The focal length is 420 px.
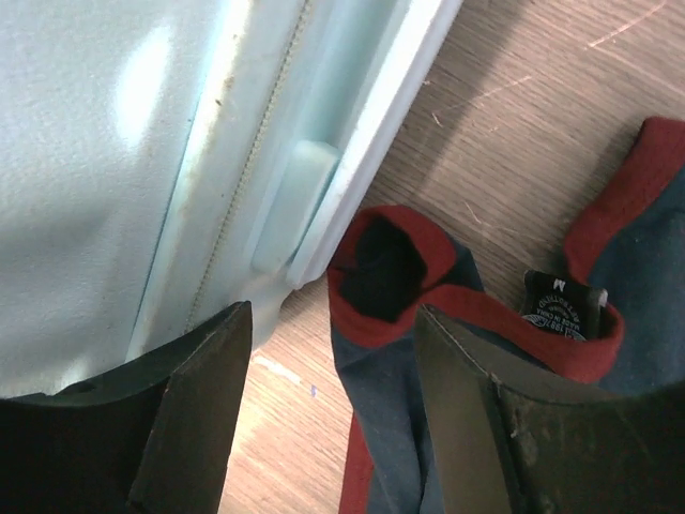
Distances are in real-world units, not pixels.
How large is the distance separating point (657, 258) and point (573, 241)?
3.1 centimetres

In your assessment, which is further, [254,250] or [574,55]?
[574,55]

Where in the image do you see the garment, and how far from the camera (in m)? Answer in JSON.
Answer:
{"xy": [383, 391], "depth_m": 0.189}

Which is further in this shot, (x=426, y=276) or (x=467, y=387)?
(x=426, y=276)

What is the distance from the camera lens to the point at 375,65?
4.47 inches

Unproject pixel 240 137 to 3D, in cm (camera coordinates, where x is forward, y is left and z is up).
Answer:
(10.1, 2.3, 3.0)

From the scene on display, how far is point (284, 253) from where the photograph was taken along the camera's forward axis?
136mm

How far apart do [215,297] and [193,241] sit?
0.028 meters

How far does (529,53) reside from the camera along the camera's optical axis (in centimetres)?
18.2

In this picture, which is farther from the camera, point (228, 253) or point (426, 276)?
point (426, 276)

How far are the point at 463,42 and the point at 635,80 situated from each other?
0.073m

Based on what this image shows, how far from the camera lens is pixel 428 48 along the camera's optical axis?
0.117m

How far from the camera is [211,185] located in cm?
10.3

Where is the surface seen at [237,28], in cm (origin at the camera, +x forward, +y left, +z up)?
(8.3, 2.0, 4.7)

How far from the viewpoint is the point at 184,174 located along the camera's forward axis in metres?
0.096

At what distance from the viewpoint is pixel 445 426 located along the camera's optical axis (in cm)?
10.7

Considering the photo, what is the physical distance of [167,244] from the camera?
4.15 inches

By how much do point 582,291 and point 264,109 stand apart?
0.137 metres
